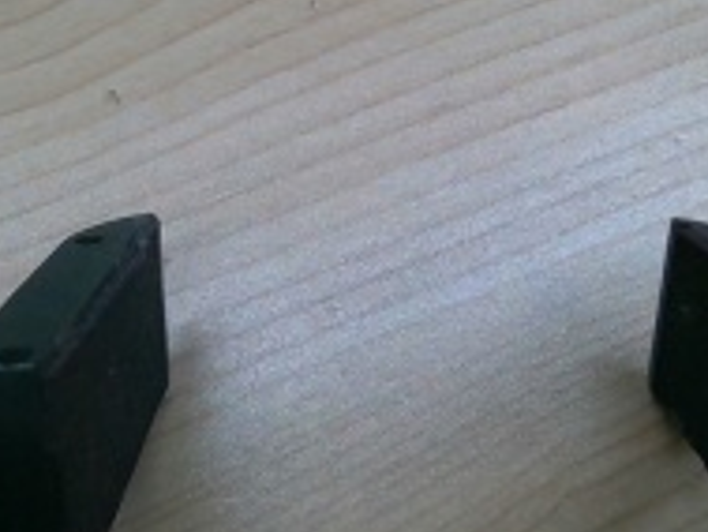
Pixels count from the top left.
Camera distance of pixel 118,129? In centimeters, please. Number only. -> 12.5
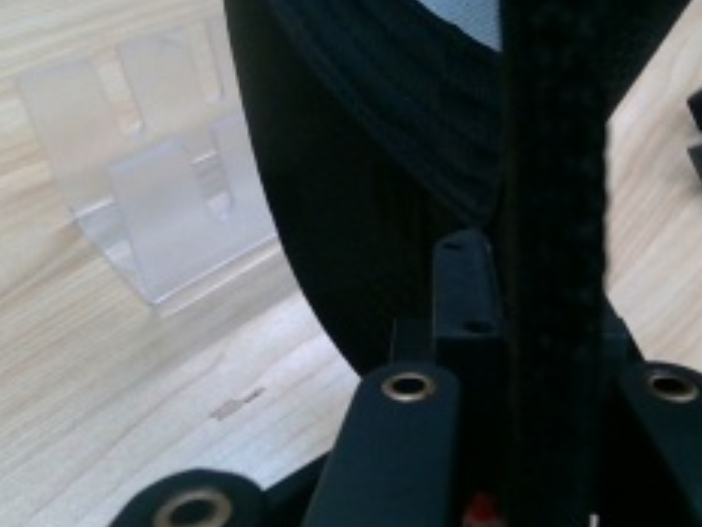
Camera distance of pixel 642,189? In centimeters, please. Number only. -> 31.0
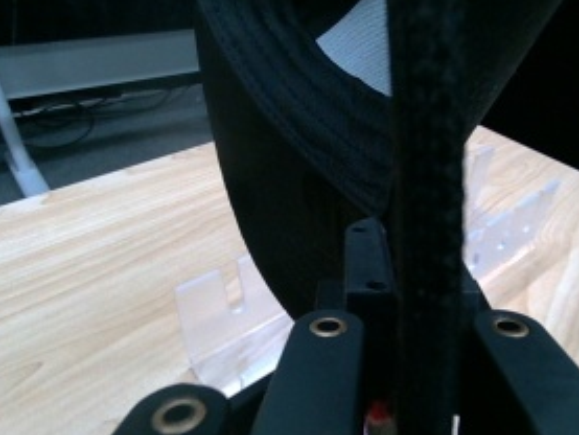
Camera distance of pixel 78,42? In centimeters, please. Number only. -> 157.6
